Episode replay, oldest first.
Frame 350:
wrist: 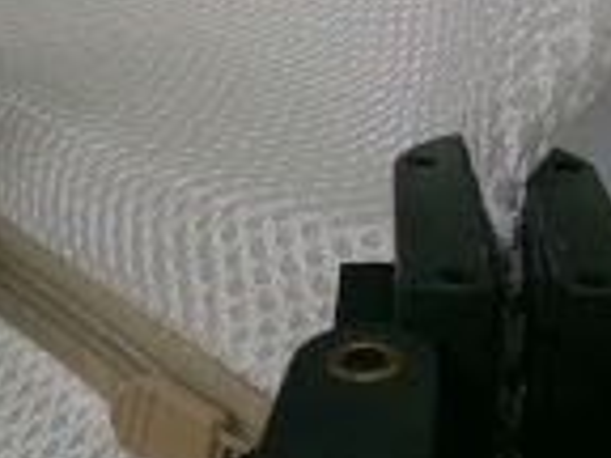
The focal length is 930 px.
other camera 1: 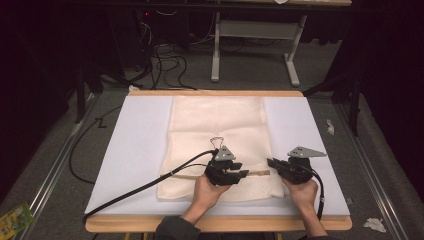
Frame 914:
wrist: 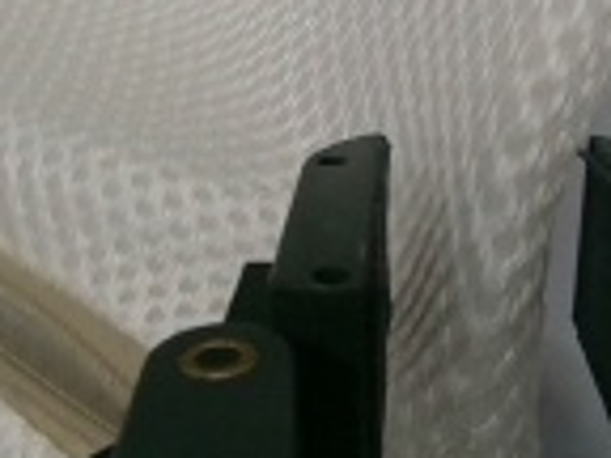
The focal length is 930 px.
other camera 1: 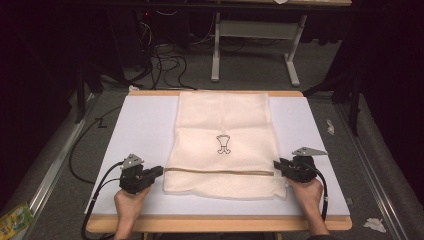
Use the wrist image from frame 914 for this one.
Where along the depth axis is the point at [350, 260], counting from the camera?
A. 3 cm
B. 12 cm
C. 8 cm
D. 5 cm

C.

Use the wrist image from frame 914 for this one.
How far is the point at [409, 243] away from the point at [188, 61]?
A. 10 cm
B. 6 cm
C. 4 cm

B.

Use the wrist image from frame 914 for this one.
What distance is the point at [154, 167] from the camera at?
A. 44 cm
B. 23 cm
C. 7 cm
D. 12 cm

D.

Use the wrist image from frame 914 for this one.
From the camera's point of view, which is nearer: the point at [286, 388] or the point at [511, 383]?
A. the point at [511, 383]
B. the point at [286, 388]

B.

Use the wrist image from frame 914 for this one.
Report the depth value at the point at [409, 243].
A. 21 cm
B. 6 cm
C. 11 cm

C.

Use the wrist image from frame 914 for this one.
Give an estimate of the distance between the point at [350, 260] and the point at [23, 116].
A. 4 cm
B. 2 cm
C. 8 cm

C.

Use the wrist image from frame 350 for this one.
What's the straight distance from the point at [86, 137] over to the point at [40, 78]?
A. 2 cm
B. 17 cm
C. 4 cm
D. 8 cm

C.

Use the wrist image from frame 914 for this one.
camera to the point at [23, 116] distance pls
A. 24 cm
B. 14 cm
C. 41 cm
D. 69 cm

B.

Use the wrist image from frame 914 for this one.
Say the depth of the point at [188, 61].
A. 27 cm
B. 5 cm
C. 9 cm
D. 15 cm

D.

